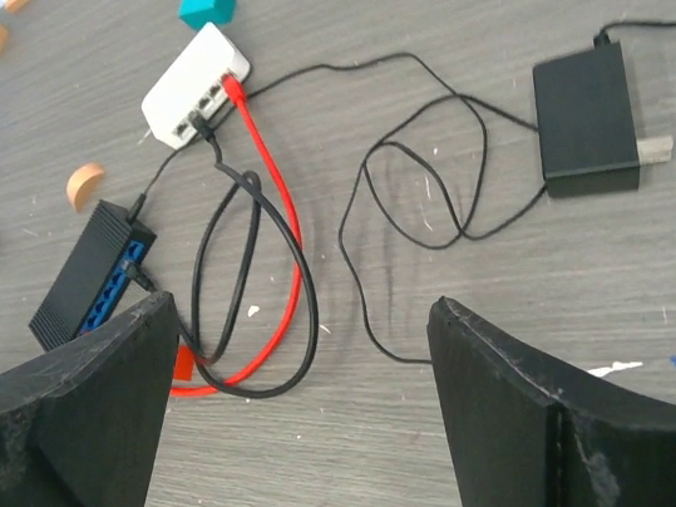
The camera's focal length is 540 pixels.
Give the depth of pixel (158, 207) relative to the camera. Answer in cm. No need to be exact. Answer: 48 cm
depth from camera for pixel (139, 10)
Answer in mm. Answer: 587 mm
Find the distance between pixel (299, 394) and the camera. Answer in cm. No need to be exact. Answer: 36 cm
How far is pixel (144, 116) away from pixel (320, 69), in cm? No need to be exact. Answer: 21 cm
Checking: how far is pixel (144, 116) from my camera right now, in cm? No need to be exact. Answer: 53 cm
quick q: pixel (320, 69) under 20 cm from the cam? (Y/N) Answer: N
